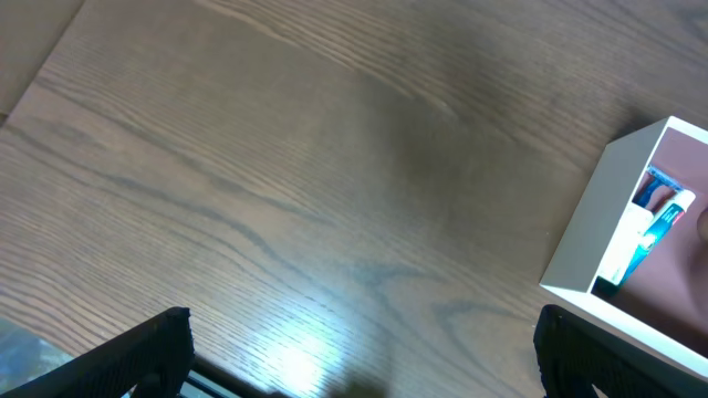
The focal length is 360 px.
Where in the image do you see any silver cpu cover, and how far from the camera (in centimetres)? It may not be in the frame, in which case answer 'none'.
none
